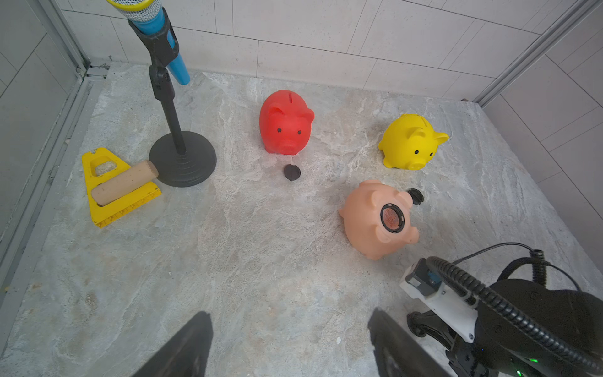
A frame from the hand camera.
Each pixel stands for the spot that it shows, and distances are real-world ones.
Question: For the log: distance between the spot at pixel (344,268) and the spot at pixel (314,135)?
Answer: About 28.0 cm.

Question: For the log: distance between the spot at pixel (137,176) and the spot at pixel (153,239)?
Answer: About 9.2 cm.

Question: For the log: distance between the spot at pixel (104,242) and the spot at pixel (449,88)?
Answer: About 96.9 cm.

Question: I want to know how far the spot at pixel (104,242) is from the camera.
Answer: It's roughly 30.3 cm from the lens.

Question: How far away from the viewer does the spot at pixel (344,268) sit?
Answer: It's roughly 35.8 cm from the lens.

